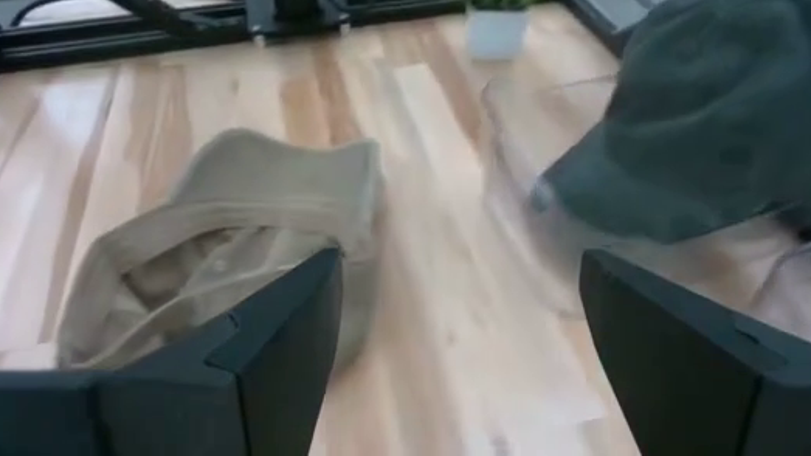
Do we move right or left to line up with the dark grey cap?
right
